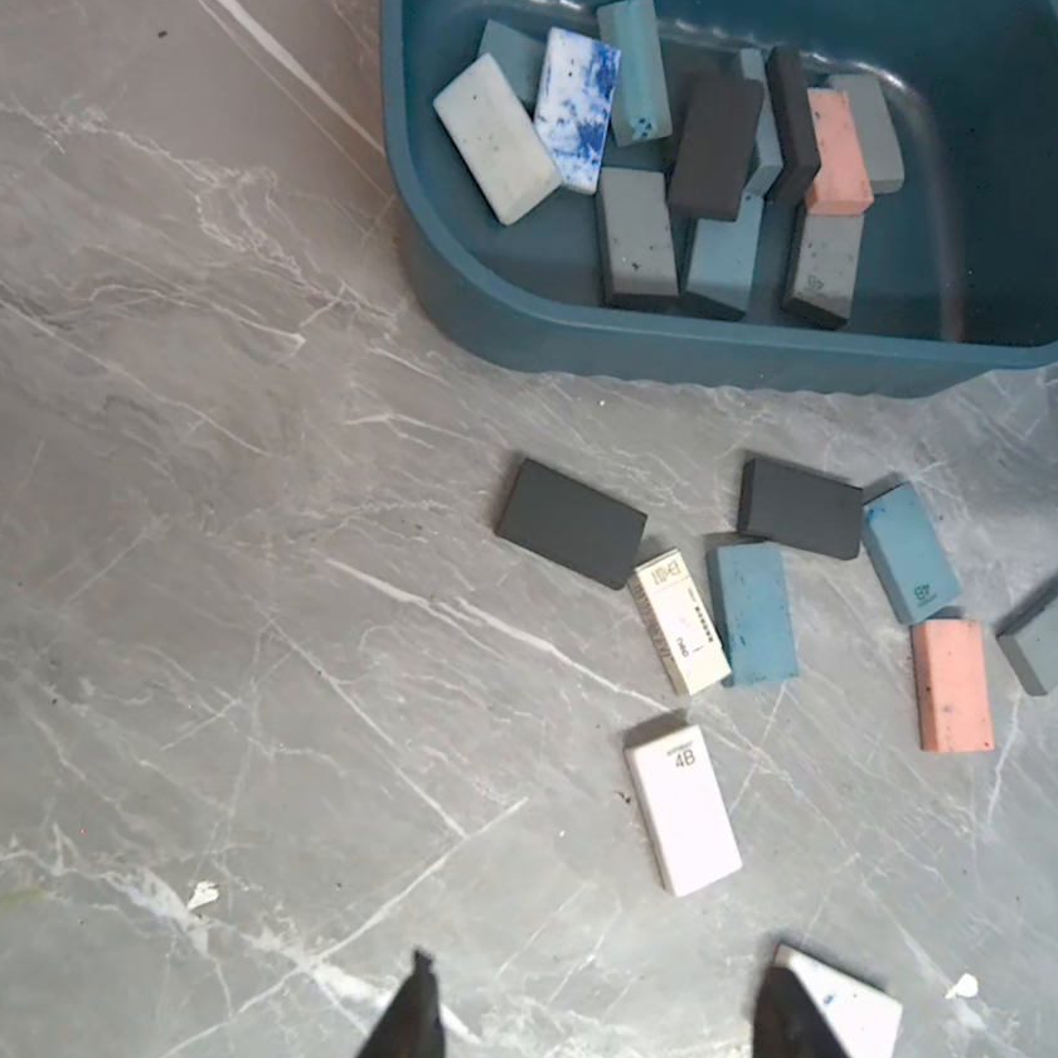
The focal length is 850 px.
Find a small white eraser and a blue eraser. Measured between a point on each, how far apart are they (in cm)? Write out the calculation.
Small white eraser: at (687, 820), depth ≈ 26.4 cm
Blue eraser: at (913, 568), depth ≈ 30.8 cm
Gap in the image plane ≈ 11.3 cm
Depth gap = 30.8 − 26.4 = 4.4 cm
Straight-line distance = √(gap in the image plane² + depth gap²) = √(11.3² + 4.4²) = 12.1 cm
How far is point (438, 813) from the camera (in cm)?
25.1
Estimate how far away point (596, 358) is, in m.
0.26
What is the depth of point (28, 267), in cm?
24.4
